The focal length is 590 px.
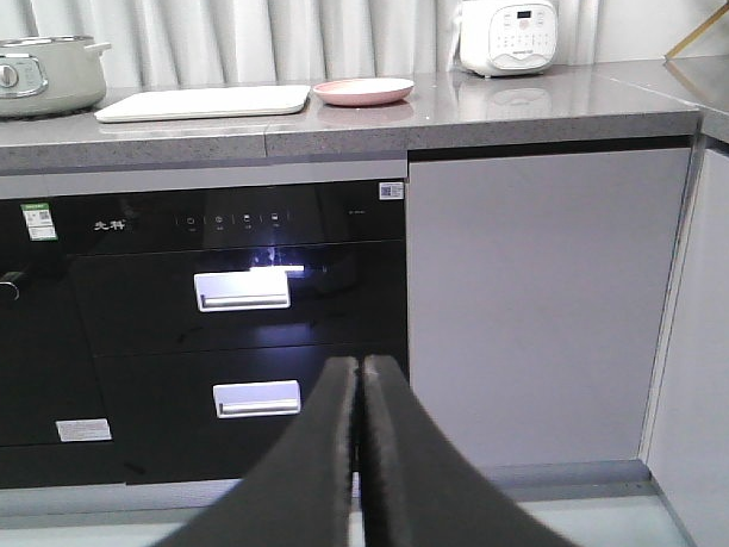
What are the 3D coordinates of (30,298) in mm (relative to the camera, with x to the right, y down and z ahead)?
(-593, 44, 1060)

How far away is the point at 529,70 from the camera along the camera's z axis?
51.79 inches

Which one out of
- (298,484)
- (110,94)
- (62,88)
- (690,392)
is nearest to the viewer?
(298,484)

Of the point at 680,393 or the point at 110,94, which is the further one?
the point at 110,94

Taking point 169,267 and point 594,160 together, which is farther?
point 169,267

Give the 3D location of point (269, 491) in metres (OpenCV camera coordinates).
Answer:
(-0.011, 0.026, 0.072)

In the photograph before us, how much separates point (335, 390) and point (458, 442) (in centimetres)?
119.2

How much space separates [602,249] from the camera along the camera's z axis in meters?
1.04

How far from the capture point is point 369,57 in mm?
1491

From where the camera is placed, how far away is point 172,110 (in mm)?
1097

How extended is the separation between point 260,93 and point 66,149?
444 mm

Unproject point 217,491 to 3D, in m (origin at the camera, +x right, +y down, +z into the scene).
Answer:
(-0.313, 0.465, 1.285)

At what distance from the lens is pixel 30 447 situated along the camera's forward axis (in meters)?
1.21

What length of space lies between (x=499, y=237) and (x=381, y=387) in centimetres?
95.4

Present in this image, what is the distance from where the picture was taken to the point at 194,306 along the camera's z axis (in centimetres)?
108.0

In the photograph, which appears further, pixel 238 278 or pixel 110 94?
pixel 110 94

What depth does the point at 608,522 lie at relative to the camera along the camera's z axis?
1.24 meters

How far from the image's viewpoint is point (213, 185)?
3.206 ft

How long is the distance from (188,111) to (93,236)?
0.913 ft

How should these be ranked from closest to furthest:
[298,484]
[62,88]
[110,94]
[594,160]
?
1. [298,484]
2. [594,160]
3. [62,88]
4. [110,94]

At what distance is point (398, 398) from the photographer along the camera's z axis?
0.10 m

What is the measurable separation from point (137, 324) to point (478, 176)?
66.6 centimetres

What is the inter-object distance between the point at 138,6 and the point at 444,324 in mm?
1090
